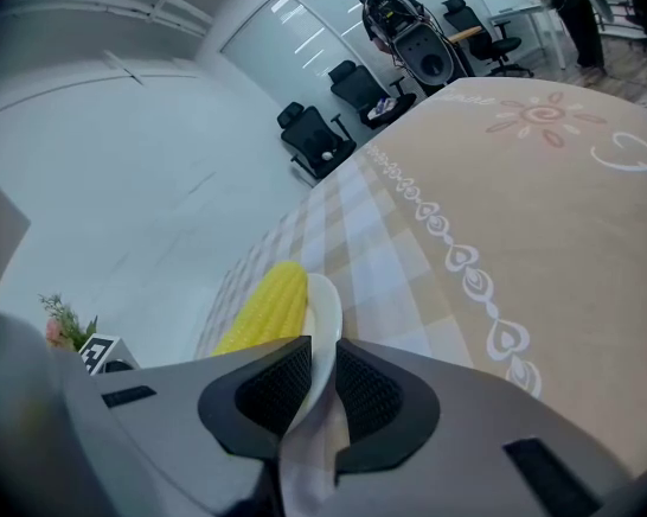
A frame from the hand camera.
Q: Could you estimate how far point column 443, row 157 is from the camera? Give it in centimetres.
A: 13.5
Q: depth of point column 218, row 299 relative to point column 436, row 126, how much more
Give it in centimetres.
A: 26.2
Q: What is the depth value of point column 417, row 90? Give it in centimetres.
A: 116.8
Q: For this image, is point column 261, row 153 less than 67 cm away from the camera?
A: no
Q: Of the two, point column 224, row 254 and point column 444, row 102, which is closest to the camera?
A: point column 444, row 102
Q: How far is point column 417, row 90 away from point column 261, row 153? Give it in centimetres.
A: 160.1
